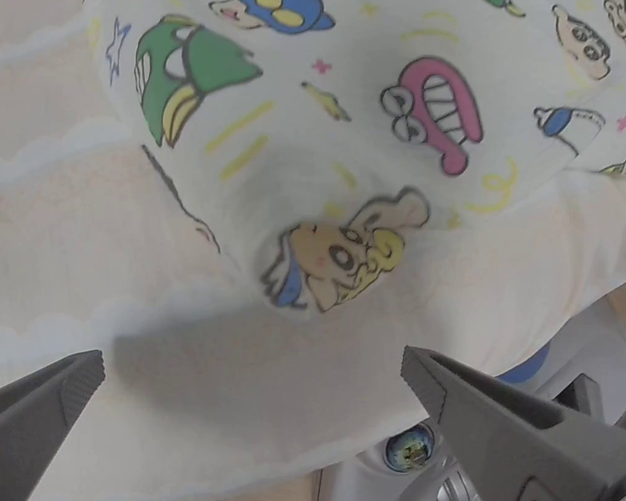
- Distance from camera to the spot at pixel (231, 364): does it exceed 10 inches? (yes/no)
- No.
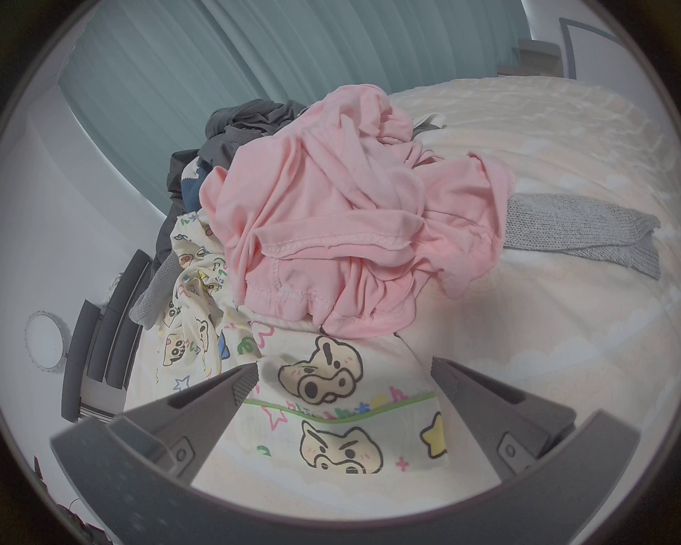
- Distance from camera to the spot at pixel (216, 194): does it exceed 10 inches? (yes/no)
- No.
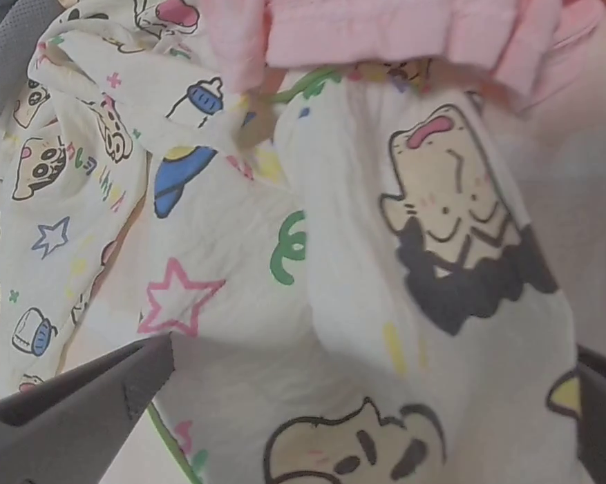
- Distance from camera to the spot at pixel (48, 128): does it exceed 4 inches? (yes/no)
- Yes.
